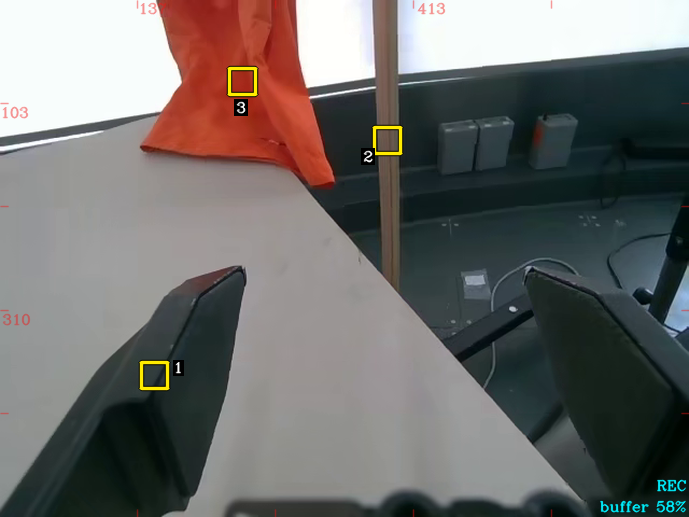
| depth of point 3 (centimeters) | 44 |
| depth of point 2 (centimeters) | 70 |
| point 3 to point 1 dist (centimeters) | 44 |
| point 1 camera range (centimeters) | 6 |
